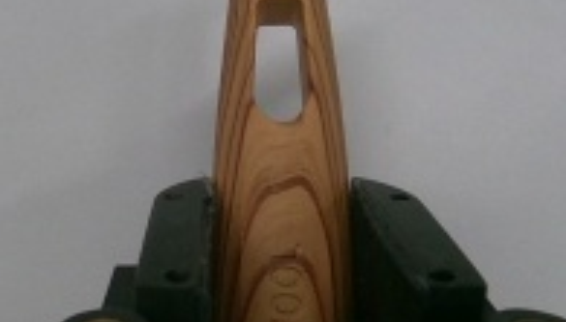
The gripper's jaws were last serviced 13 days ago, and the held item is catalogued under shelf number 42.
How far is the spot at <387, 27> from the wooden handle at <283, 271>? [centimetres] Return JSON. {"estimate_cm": 7.7}
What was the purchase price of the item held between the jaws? The photo cannot show that.
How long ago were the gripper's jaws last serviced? 13 days ago.
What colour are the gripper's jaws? Black or very dark grey.
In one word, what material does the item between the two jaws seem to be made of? Wood
